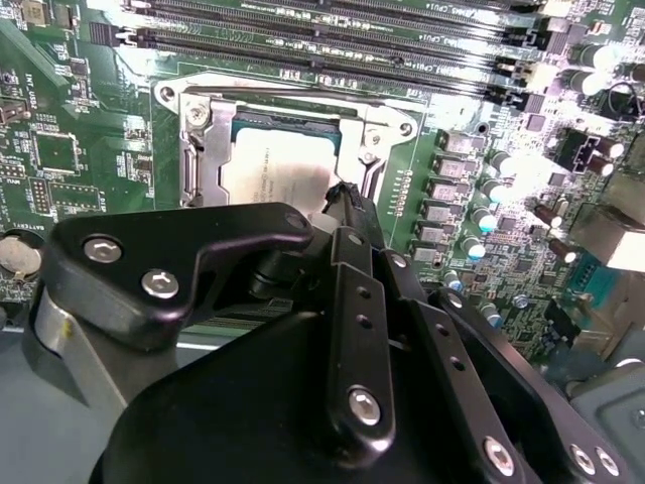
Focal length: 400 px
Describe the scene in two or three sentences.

A black multi-jointed gripper reaches over a green computer motherboard. Near its tip is a processor in a metal-framed socket, with long memory slots above it. Rows of capacitors and other components fill the right side of the board.

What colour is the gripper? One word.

Black

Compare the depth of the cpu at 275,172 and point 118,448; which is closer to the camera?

Point 118,448.

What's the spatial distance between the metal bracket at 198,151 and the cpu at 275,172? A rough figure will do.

~3 centimetres.

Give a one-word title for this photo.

Motherboard

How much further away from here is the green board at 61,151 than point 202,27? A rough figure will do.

~2 centimetres.

